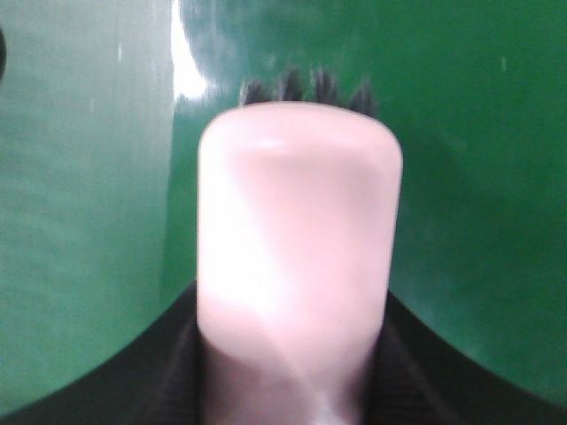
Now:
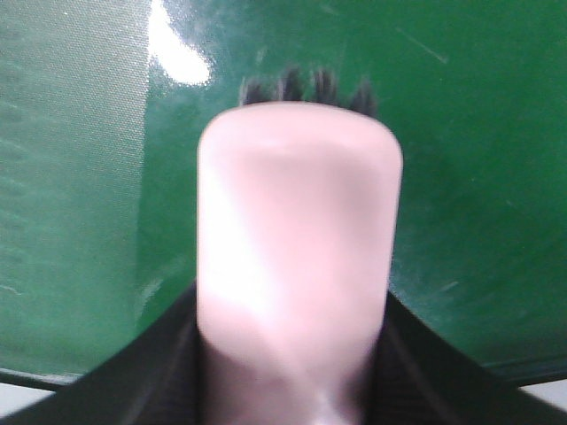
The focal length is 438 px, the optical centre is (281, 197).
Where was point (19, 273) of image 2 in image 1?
[44, 336]
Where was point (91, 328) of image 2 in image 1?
hidden
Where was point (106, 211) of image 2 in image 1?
[129, 278]
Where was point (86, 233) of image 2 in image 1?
[109, 298]
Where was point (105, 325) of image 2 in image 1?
hidden
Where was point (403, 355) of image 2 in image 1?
on the gripper
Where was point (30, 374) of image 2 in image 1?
out of view
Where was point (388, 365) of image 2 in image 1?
on the gripper
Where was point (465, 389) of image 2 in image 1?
on the gripper
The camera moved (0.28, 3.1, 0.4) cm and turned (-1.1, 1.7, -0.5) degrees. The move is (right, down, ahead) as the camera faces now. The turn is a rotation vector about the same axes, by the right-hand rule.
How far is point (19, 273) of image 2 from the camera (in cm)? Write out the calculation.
Same point in image 1: (44, 336)
Lens distortion: small
Without the rotation = (44, 336) rotated by (1.1, -1.7, 0.5) degrees = (27, 327)
Shift in y = 327 - 273 = 54 px
Pixels from centre = 327 - 197 = 130 px
Depth = (focal length × move down - pixels from centre × move ahead) / shift = (438 × 3.1 - 130 × 0.4) / 54 = (1357.8 - 52) / 54 = 1305.8 / 54 = 24.2 cm
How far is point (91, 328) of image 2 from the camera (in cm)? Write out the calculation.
Same point in image 1: hidden, so can't triangulate
Depth by eye ≈ 25.3 cm
